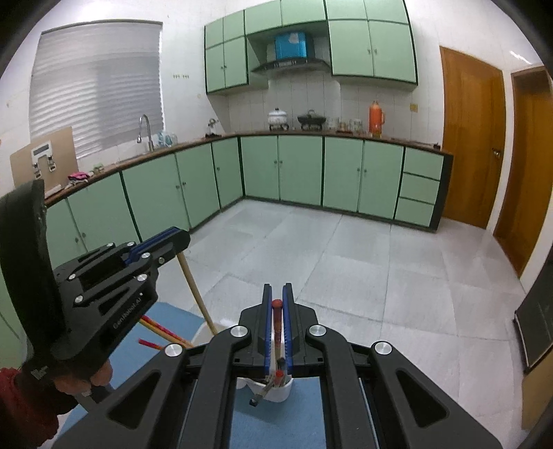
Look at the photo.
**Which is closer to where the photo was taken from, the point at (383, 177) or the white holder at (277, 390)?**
the white holder at (277, 390)

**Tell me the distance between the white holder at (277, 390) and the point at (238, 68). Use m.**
2.63m

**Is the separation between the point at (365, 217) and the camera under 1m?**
no

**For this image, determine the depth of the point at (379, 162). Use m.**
1.63m

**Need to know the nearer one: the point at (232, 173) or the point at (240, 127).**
the point at (232, 173)

